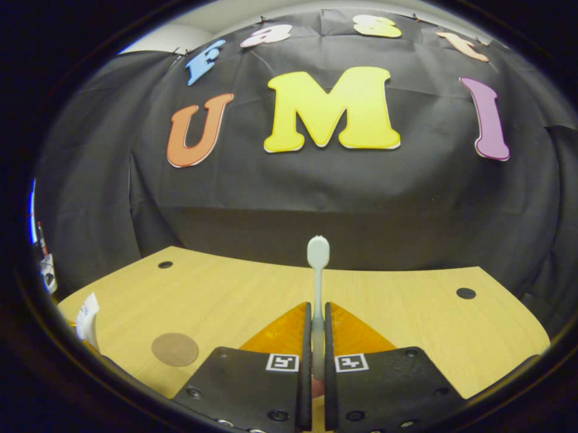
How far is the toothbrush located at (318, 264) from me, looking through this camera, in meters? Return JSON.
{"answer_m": 0.136}
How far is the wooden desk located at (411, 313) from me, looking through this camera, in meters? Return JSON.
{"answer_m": 0.270}
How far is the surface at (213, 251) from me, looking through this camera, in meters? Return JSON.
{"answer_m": 0.619}
